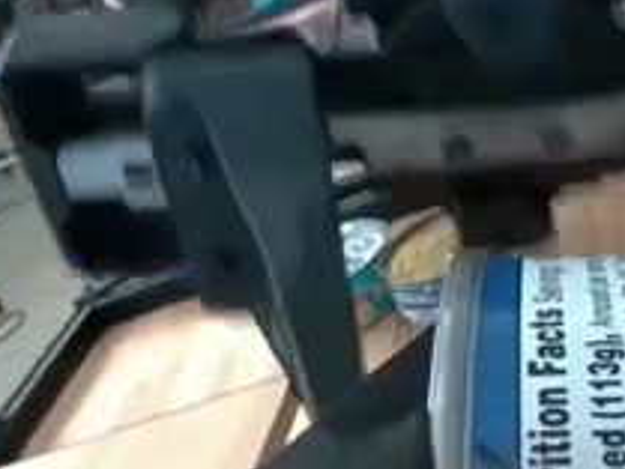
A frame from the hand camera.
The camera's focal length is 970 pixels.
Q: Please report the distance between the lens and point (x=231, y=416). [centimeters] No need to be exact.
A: Approximately 45 centimeters
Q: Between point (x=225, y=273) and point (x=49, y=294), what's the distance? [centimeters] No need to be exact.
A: Approximately 374 centimeters
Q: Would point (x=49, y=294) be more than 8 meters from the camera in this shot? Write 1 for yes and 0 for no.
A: 0
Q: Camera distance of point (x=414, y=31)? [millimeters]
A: Approximately 186 millimeters
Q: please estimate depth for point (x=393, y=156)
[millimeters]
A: Approximately 188 millimeters
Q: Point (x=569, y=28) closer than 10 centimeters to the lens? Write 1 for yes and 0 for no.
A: 0
